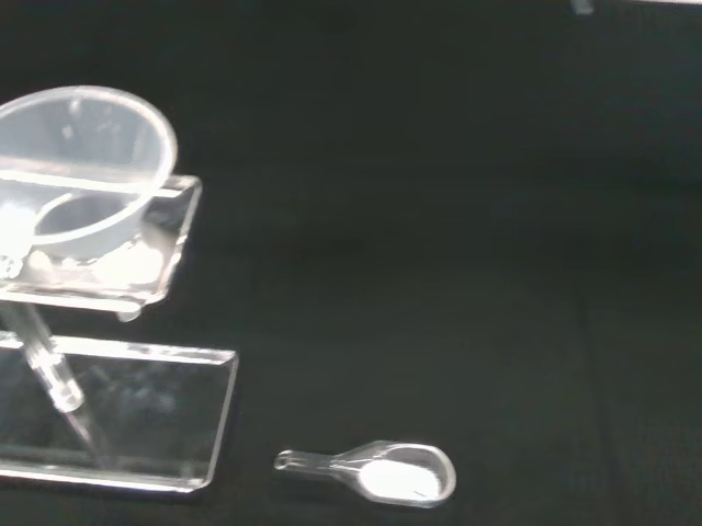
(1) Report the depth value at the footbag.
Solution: I don't see any footbag in this image.
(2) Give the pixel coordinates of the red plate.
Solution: I can't see the red plate here.
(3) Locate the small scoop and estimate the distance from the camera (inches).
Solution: (378, 476), 16.0 inches
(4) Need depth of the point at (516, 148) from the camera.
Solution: The point at (516, 148) sits about 24.6 inches away.
